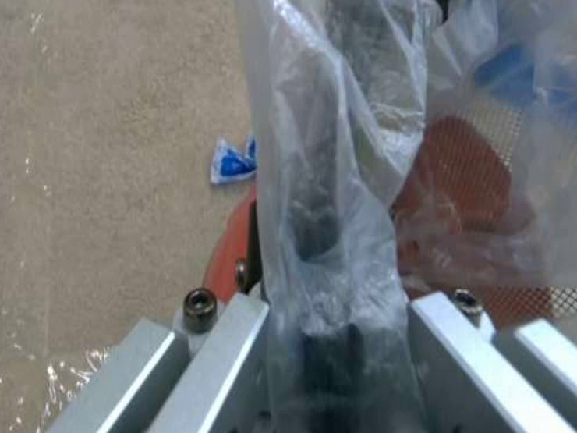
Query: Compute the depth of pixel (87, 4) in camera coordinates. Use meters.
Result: 0.496 meters
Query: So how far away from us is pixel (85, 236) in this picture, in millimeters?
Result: 410 millimeters
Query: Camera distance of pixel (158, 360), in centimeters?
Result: 7.7 centimeters
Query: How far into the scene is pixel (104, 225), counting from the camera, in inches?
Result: 16.5 inches
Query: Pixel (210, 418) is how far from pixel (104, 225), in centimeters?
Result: 40.5 centimeters
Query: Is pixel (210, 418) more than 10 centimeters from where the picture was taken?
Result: no
